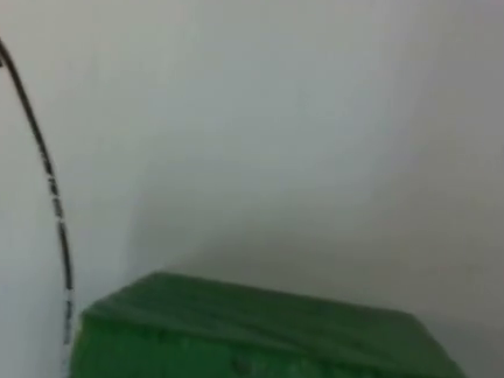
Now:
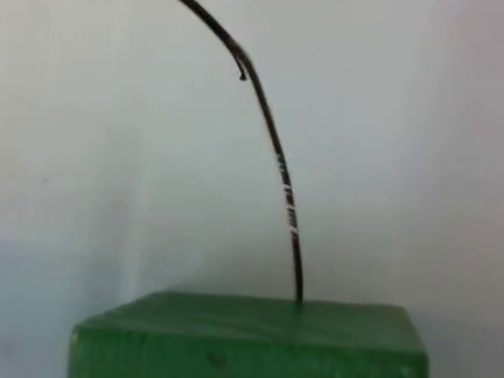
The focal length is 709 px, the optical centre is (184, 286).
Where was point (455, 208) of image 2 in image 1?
[209, 195]
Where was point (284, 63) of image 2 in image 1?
[39, 50]
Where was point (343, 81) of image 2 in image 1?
[97, 68]
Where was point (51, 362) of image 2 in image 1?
out of view
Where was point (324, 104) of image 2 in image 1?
[81, 92]
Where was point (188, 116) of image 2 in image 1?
out of view
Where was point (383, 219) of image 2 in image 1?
[143, 208]
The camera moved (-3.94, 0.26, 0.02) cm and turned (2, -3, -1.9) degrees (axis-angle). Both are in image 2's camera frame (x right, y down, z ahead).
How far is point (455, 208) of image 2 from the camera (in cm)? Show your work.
Same point in image 1: (209, 195)
Lens distortion: small
Corrected for the turn = (209, 195) rotated by (-2, 3, 1.9) degrees = (249, 221)
Parallax in x = 249 − 455 = -206 px
Pixels from centre = 249 − 184 = 65 px
Depth = (focal length × move right − pixels from centre × move ahead) / parallax = (709 × (-3.94) − 65 × 0.02) / (-206) = (-2793.46 − 1.3) / (-206) = -2794.76 / (-206) = 13.6 cm
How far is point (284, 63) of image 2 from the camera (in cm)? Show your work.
Same point in image 1: (39, 50)
Lens distortion: small
Corrected for the turn = (39, 50) rotated by (-2, 3, 1.9) degrees = (86, 75)
Parallax in x = 86 − 284 = -198 px
Pixels from centre = 86 − 184 = -98 px
Depth = (focal length × move right − pixels from centre × move ahead) / parallax = (709 × (-3.94) − (-98) × 0.02) / (-198) = (-2793.46 − (-1.96)) / (-198) = -2791.5 / (-198) = 14.1 cm
